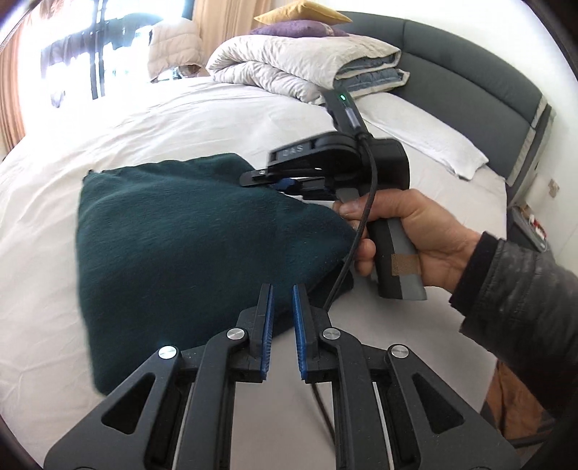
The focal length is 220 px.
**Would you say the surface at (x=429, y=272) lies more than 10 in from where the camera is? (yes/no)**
No

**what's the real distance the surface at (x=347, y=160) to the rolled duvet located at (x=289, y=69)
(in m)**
0.856 m

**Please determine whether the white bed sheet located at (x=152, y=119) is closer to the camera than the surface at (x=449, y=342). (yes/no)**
No

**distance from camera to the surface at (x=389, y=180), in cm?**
18.1 cm

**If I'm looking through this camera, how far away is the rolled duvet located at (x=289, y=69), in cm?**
75.6 cm

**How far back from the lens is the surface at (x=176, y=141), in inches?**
16.0 in

